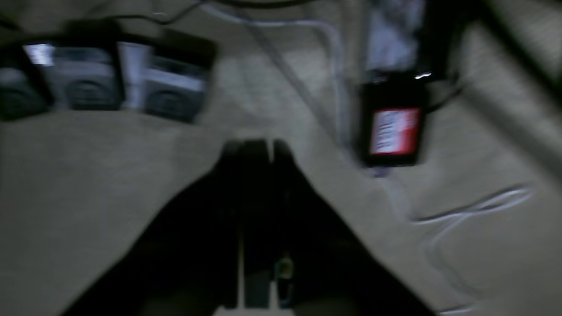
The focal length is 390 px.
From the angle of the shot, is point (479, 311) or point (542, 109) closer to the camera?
point (542, 109)

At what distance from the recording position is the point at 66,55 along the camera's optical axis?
21.50 inches

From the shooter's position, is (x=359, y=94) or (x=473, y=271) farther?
(x=473, y=271)

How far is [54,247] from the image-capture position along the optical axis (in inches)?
30.86

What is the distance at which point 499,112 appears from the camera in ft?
2.134

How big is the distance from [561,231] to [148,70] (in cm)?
81.9

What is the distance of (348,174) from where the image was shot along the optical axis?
2.317ft

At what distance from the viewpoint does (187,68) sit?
1.860ft

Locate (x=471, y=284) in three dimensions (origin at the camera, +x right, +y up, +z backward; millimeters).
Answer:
(414, -278, -877)

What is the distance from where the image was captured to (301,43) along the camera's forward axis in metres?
0.573

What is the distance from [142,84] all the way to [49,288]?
1.945 feet

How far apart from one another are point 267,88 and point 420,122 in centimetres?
23.0

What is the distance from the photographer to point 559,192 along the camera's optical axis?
2.437 ft

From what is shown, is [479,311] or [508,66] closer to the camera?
[508,66]

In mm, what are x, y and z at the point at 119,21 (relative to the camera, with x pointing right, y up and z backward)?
(-229, 193, -546)

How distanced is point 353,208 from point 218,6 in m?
0.430

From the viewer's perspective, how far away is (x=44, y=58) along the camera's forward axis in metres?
0.559

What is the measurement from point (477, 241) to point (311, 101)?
0.466 metres

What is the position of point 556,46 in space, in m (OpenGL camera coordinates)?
(0.391, 0.158, -0.593)

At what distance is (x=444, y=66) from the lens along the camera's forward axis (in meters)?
0.548

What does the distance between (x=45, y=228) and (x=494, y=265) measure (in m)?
0.930
